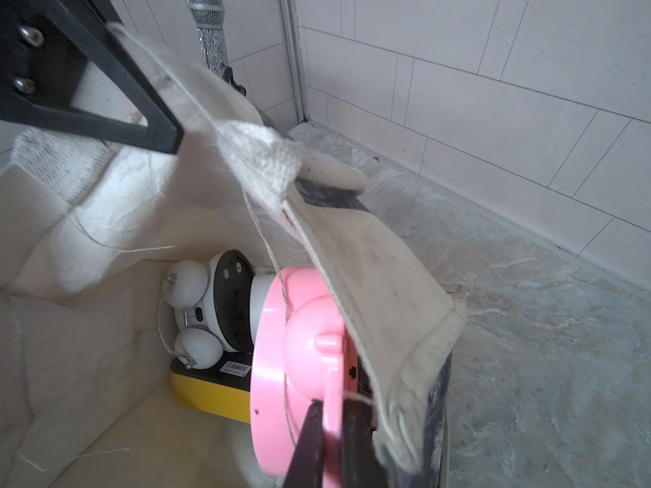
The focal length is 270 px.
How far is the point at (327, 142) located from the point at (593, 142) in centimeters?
52.6 cm.
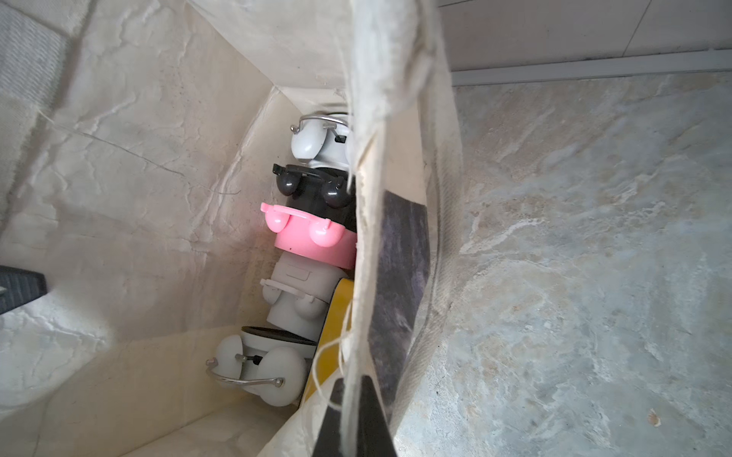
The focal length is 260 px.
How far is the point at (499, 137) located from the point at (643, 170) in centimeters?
13.4 cm.
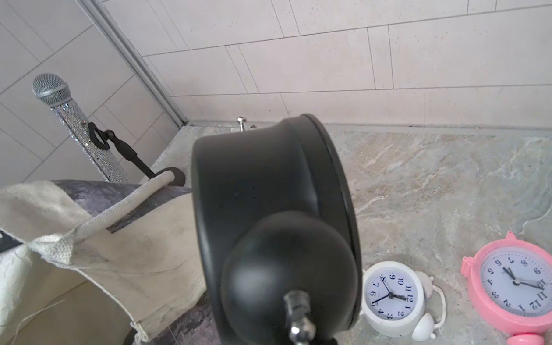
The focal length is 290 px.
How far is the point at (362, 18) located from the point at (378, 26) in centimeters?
3.0 cm.
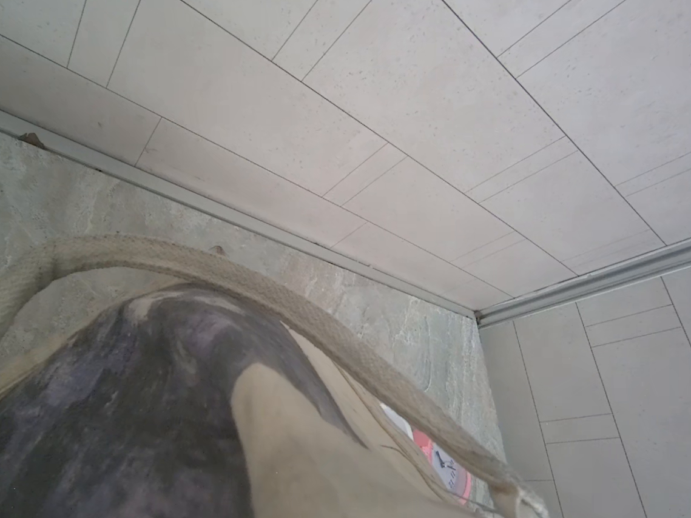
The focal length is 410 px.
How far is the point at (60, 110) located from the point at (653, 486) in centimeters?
95.3 cm.
